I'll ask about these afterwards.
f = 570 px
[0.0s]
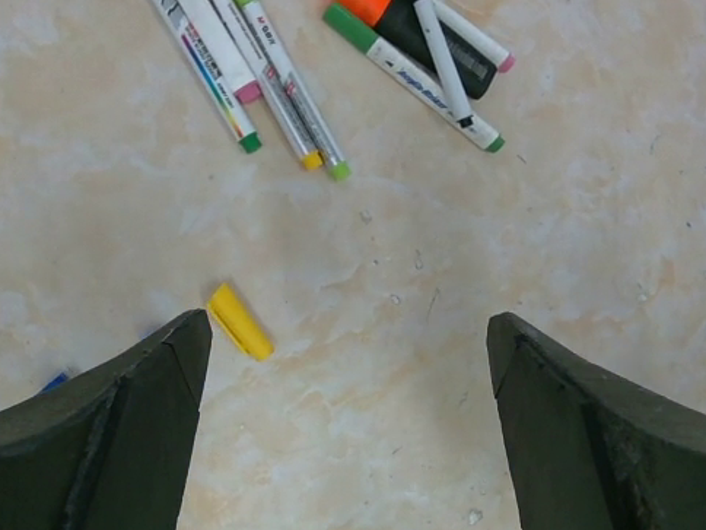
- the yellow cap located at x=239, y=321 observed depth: 27.5 centimeters.
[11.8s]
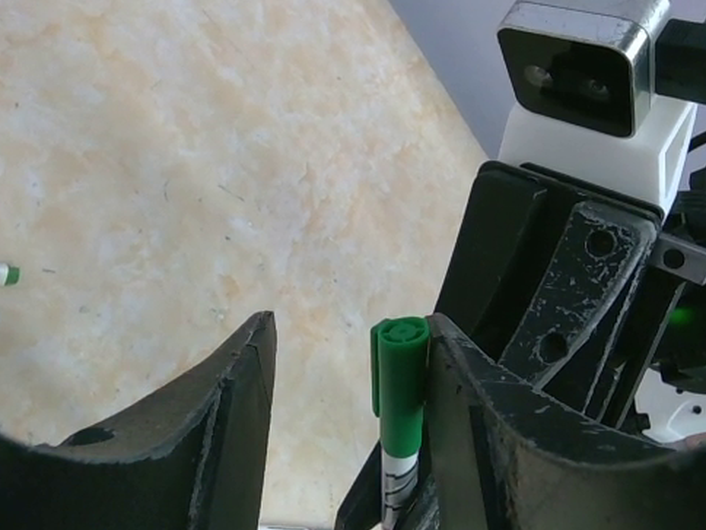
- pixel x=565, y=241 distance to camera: 16.9 centimeters.
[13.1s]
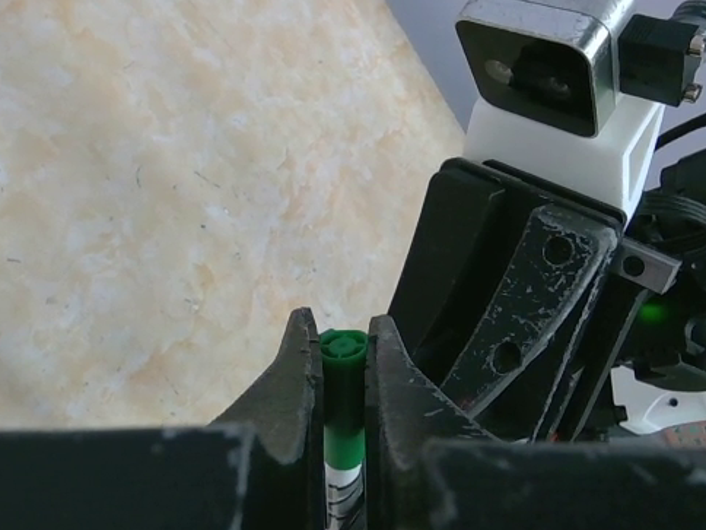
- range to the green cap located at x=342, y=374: 10.2 centimeters.
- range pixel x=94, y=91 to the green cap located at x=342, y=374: 37.0 centimeters.
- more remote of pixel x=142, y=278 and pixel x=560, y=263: Pixel x=142, y=278.
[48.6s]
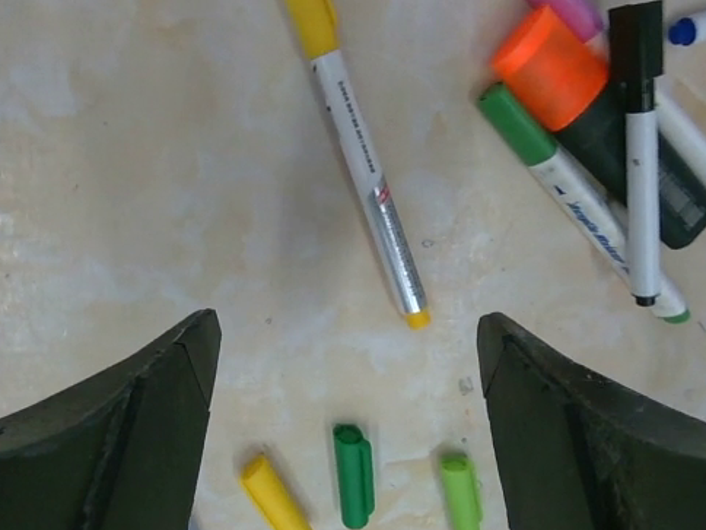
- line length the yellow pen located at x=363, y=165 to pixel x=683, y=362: 16.7 centimeters.
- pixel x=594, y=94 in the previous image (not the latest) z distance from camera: 14.9 centimeters.
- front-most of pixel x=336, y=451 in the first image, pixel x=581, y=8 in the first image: Pixel x=336, y=451 in the first image.
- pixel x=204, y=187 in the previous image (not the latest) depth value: 43.8 centimeters.
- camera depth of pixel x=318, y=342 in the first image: 29.6 centimeters.
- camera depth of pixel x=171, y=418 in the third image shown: 37.8 centimeters.
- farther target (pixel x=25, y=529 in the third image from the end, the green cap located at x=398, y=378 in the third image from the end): The green cap located at x=398, y=378 in the third image from the end.
